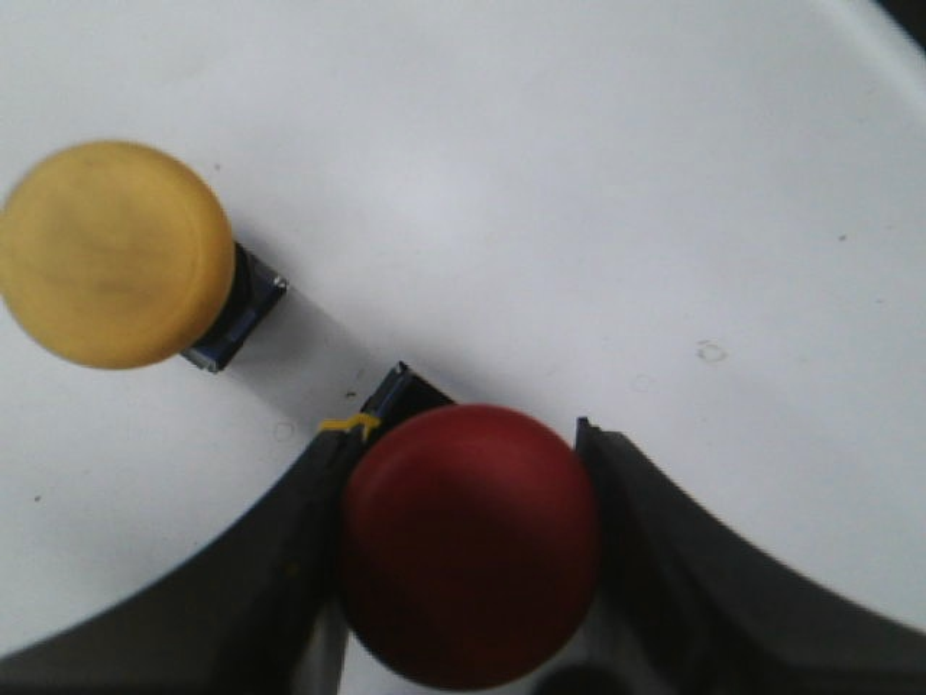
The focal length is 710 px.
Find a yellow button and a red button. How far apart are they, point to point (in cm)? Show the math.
Yellow button: at (117, 254), depth ≈ 11.9 cm
Red button: at (470, 543), depth ≈ 9.6 cm
Offset across the image ≈ 7.1 cm
Depth offset = 11.9 - 9.6 = 2.3 cm
Distance = sqrt(offset across the image^2 + depth offset^2) = sqrt(7.1^2 + 2.3^2) = 7.5 cm
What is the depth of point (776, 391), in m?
0.22
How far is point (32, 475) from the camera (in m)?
0.19
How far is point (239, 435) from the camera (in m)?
0.19
